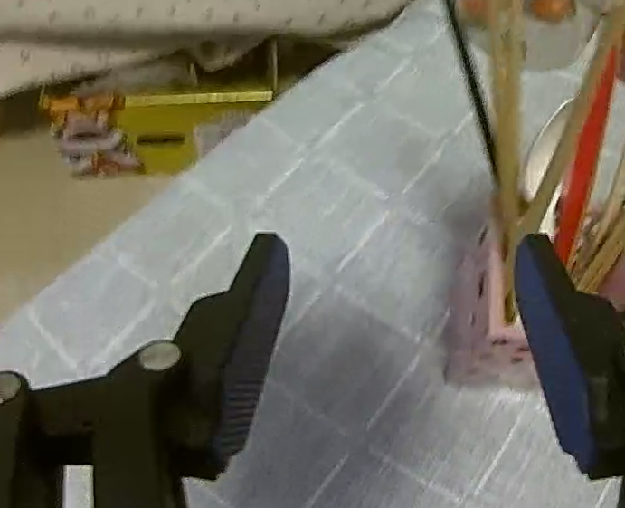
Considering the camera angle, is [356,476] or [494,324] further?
[356,476]

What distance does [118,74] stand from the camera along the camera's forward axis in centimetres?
58.3

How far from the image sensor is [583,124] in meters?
0.210

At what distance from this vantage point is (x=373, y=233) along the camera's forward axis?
1.170 ft

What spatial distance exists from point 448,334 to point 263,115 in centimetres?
20.4

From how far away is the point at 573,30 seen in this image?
0.464 metres

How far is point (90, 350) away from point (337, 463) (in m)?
0.150

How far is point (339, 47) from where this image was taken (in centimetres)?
64.3

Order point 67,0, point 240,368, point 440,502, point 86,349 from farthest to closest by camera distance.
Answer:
point 67,0 > point 86,349 > point 440,502 > point 240,368

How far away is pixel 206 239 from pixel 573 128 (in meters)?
0.227

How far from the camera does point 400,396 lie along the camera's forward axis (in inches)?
12.04

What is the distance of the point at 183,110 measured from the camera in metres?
0.585

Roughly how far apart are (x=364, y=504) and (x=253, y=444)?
6.5 cm

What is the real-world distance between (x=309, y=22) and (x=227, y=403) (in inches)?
22.93

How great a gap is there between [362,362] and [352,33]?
1.488 feet

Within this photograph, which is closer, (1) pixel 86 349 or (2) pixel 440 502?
(2) pixel 440 502

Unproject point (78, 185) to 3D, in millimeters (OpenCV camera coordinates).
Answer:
(-300, -72, 665)

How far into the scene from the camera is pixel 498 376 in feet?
0.935

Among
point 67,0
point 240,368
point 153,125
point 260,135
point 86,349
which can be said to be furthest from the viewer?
point 153,125

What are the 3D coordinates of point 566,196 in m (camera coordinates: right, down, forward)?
(0.116, -0.023, 0.235)

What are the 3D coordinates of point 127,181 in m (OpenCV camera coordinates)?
(-0.234, -0.081, 0.672)

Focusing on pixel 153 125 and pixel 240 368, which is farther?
pixel 153 125

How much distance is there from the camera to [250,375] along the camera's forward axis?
97mm
